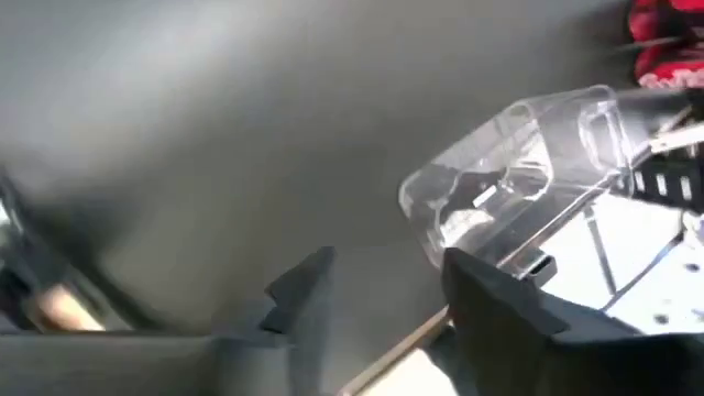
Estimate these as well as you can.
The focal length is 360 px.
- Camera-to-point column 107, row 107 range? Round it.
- 12 inches
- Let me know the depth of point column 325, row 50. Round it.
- 14 inches
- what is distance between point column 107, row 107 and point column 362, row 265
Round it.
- 12 inches
